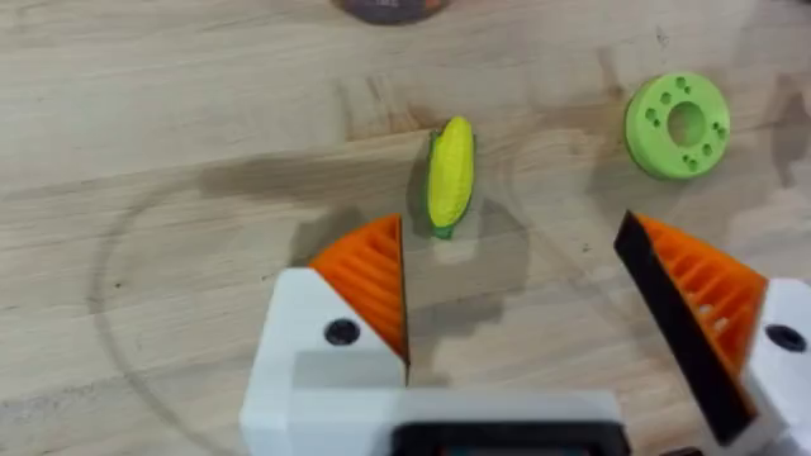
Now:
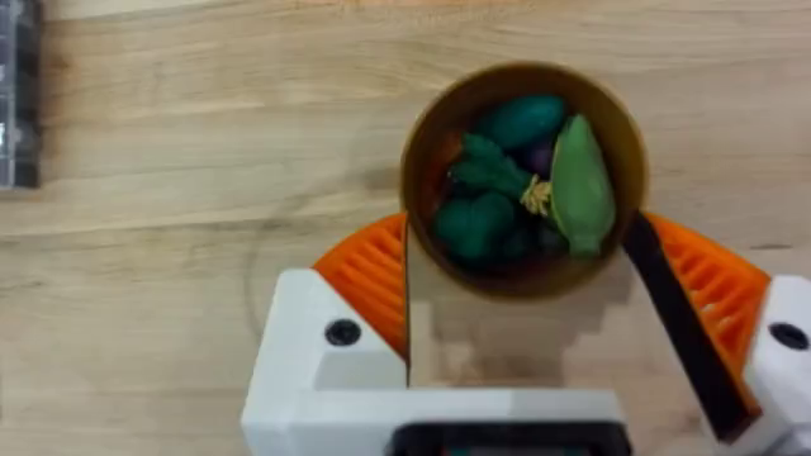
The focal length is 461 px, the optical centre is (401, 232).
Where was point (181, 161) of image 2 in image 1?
out of view
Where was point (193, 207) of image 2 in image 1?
out of view
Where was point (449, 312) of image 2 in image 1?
[350, 79]
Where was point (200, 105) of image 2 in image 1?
out of view
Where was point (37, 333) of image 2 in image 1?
out of view
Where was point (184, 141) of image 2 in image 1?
out of view
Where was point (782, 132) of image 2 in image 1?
out of view
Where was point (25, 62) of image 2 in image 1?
out of view
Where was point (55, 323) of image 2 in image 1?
out of view
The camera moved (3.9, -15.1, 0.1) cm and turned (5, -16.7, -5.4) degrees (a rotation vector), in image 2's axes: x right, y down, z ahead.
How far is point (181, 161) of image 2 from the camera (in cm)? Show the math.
Same point in image 1: out of view, so can't triangulate
Depth by eye ≈ 37.2 cm
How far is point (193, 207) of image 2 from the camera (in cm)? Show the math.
Same point in image 1: out of view, so can't triangulate
Depth by eye ≈ 36.2 cm
